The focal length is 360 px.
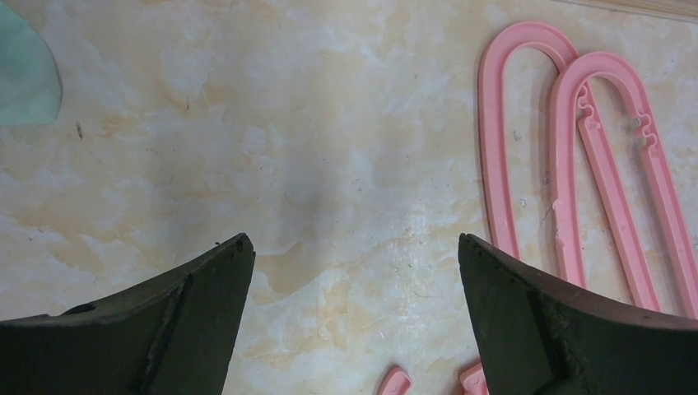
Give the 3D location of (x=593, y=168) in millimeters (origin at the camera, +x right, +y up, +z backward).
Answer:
(173, 21, -256)

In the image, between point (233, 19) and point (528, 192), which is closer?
point (233, 19)

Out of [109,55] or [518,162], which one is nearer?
[109,55]

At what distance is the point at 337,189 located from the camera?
0.219 meters

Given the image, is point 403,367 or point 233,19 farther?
point 403,367

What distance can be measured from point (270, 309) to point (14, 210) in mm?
144

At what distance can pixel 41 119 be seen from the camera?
0.183 metres

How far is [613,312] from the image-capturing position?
71mm

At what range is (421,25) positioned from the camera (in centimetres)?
22.6

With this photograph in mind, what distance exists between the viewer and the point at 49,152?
0.608 feet

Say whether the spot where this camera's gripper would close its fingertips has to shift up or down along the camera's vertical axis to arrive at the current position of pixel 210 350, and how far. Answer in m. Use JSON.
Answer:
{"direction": "down", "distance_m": 0.027}

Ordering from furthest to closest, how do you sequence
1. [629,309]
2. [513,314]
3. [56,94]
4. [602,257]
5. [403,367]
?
[602,257]
[403,367]
[56,94]
[513,314]
[629,309]

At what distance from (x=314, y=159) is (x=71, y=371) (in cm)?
16.8

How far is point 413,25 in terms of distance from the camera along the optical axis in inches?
8.86

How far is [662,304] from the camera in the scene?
0.280m

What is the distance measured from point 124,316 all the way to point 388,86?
7.56 inches

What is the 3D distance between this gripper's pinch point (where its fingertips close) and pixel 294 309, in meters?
0.092

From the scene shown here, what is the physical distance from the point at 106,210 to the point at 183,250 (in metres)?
0.045

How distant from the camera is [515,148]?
0.803 ft

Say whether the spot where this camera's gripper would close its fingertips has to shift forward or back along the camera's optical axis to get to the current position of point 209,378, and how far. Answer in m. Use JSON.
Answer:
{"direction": "back", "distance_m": 0.043}

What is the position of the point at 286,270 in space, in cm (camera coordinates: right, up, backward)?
(-4.2, -4.4, -21.5)

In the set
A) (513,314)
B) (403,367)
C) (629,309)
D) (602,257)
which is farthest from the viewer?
(602,257)

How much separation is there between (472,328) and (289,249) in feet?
0.449

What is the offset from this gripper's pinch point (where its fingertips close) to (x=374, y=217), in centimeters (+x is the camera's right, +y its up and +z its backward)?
(1.3, 0.7, -7.6)

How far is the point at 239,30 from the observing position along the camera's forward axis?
0.666 ft

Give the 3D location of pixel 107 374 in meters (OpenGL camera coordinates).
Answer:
(-0.045, -0.032, -0.063)

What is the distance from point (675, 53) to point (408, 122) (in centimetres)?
22.5
